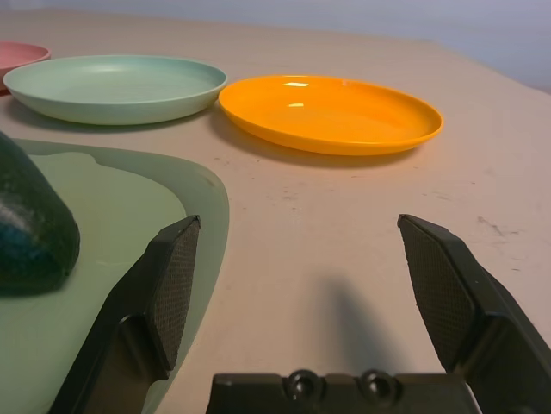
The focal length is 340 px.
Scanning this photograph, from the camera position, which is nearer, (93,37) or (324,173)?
(324,173)

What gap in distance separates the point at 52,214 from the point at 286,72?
0.419m

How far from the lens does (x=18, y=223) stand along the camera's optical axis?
0.407 ft

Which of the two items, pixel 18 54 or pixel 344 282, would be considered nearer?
pixel 344 282

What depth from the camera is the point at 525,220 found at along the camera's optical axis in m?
0.210

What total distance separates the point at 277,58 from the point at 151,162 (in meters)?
0.410

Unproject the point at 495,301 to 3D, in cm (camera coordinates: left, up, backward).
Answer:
(-5.2, -2.2, -7.8)

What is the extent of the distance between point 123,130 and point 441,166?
257 mm

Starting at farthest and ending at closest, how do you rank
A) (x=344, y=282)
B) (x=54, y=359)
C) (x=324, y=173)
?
(x=324, y=173), (x=344, y=282), (x=54, y=359)

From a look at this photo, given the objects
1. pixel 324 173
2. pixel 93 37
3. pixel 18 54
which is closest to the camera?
pixel 324 173

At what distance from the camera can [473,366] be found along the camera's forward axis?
3.20 inches

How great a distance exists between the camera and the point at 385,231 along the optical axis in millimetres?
191

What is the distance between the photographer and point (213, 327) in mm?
130

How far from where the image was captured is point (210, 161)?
0.243 metres

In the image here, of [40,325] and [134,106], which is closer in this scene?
[40,325]

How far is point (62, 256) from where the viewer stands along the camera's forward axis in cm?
13.6

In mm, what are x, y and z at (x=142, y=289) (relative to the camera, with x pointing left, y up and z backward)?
(33, -21, -88)

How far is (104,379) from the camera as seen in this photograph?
7.0 cm

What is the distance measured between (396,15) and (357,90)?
0.744m

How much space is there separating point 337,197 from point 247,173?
63 mm

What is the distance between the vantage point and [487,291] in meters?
0.081

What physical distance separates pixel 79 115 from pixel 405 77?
458mm

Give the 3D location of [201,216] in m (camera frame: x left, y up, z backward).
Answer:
(0.038, -0.005, -0.187)
